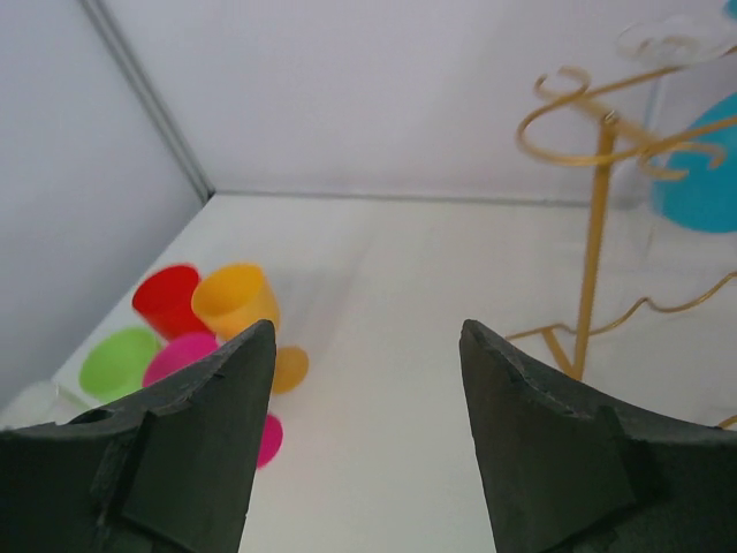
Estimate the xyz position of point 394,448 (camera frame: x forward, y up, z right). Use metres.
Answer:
(0.500, -0.192, 0.025)

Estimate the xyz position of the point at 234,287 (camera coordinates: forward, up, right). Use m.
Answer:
(0.541, -0.013, -0.166)

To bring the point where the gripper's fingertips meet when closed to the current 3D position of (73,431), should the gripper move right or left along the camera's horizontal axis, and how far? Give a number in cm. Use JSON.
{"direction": "left", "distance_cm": 3.9}

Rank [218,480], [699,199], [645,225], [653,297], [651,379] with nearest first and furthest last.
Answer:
1. [218,480]
2. [699,199]
3. [651,379]
4. [653,297]
5. [645,225]

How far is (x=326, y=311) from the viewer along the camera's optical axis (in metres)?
0.666

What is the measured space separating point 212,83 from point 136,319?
0.433m

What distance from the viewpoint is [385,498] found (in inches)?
18.33

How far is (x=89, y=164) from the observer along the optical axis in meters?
0.785

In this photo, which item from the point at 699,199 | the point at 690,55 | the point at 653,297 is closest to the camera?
the point at 690,55

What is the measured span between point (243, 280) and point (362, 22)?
398 millimetres

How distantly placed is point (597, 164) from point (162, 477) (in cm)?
25.5

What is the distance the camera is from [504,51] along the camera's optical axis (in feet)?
1.946

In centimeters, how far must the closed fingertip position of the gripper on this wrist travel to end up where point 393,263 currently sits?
55.6

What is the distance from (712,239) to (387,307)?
1.459ft

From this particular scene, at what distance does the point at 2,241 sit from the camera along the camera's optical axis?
681 millimetres

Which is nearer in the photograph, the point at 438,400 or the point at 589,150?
the point at 438,400

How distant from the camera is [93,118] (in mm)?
784

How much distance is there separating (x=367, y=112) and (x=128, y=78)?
18.34 inches

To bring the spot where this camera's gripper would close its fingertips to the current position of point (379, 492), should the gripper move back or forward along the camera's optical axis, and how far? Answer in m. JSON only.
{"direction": "forward", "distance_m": 0.322}

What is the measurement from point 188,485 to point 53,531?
2.9cm

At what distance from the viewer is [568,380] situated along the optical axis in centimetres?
9.4

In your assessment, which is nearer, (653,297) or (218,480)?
(218,480)

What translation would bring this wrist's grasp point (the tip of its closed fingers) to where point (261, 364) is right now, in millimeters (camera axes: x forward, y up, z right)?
(-22, -8, -29)

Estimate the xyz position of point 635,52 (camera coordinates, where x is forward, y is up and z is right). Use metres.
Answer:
(0.302, 0.152, 0.178)

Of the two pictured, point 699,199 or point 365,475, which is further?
point 365,475

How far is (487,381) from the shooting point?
11.5 centimetres

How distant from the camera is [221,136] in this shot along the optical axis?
88.4cm
